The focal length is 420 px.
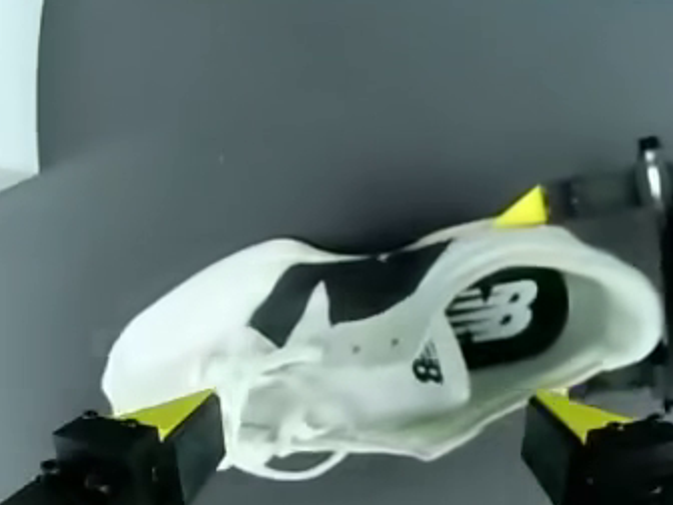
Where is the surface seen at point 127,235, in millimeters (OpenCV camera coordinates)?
(-138, -10, 255)

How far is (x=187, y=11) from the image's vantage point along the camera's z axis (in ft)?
0.800

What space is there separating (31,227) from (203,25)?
0.193 metres

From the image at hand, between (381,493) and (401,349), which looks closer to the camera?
(401,349)

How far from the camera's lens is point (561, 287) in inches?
8.05

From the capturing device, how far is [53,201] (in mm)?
255

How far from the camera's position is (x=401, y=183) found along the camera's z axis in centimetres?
24.8

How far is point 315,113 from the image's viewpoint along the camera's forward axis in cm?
24.7

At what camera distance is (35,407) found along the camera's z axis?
26.8 cm

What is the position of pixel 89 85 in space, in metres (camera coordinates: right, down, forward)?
(-0.180, -0.117, 0.249)

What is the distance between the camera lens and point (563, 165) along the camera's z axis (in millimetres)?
244

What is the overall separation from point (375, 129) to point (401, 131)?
0.016 metres

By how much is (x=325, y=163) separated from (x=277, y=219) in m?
0.044

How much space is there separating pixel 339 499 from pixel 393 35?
317mm

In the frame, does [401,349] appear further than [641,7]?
No

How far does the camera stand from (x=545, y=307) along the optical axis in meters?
0.208

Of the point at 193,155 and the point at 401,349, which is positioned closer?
the point at 401,349

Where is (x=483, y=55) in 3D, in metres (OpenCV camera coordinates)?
(0.093, -0.128, 0.240)

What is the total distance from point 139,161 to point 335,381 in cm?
18.9

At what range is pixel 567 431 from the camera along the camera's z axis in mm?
75

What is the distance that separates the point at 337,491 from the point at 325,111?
25.4 cm
